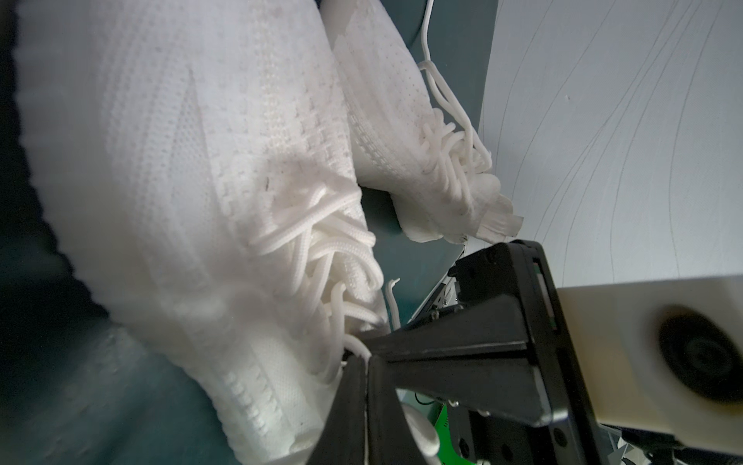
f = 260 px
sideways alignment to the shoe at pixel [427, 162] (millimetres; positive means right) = 38
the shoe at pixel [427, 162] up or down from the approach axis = up
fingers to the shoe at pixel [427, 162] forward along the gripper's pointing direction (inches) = 4.1
